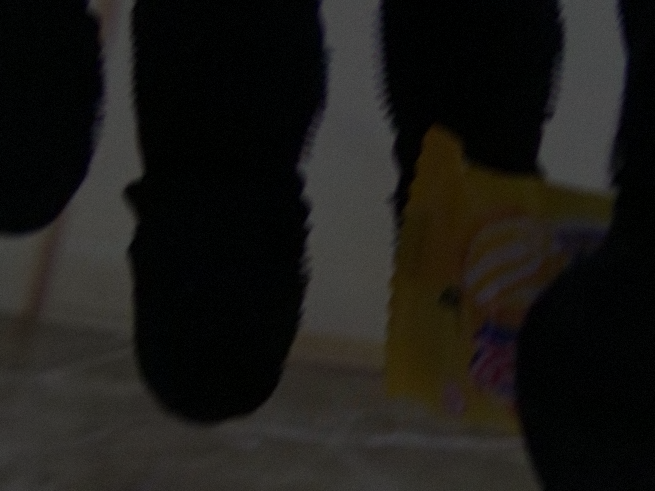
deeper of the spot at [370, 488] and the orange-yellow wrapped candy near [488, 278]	the spot at [370, 488]
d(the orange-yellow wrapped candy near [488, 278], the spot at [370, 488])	31.3 cm
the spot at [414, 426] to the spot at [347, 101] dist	18.4 cm
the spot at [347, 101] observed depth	49.5 cm
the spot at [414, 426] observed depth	48.0 cm
